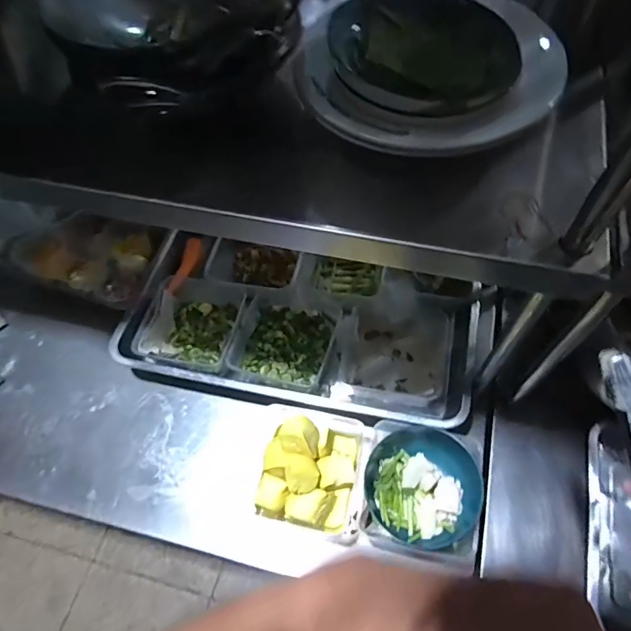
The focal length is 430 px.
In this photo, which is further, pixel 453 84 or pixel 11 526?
pixel 11 526

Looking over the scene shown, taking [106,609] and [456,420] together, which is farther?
[106,609]

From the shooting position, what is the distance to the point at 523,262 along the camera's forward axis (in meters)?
0.340

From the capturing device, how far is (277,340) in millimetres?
746

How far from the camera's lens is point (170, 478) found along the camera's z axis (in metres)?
0.687

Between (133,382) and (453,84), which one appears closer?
(453,84)

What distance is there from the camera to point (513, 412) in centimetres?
66.8

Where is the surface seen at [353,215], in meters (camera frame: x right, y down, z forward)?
(0.044, -0.111, 0.474)

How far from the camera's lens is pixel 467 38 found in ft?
1.286

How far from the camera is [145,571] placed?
1.310m

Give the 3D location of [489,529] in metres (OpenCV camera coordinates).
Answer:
(0.256, 0.312, 0.602)

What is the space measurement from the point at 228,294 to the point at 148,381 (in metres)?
0.205

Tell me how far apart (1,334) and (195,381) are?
443mm

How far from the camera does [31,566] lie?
1.379 meters

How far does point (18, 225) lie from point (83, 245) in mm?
130

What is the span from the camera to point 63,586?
54.36 inches

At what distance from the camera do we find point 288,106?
1.446ft

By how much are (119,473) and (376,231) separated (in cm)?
56.0

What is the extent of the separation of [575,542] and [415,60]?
2.188ft

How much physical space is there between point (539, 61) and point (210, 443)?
0.670m

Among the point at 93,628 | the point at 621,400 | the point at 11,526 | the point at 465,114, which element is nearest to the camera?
the point at 621,400

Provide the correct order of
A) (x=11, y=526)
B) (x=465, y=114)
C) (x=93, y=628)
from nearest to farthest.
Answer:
1. (x=465, y=114)
2. (x=93, y=628)
3. (x=11, y=526)

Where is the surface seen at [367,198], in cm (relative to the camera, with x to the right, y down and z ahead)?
(5.8, -12.7, 46.3)
